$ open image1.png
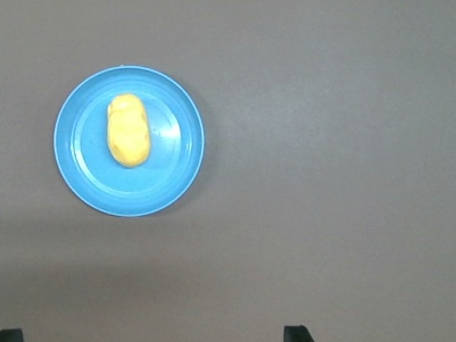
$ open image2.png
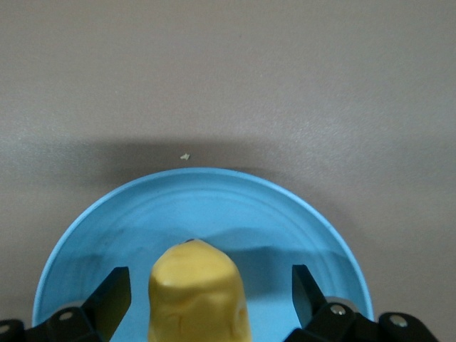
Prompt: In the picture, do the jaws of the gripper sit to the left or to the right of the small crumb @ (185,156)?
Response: Right.

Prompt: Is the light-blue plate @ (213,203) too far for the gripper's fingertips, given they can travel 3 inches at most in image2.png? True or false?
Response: False.

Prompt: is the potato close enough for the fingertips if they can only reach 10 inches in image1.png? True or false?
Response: False.

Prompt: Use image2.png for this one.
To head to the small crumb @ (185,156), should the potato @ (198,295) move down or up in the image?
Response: Up.

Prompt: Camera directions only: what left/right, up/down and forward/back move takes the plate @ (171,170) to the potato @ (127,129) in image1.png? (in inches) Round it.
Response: Left 2 inches, up 2 inches and back 2 inches.

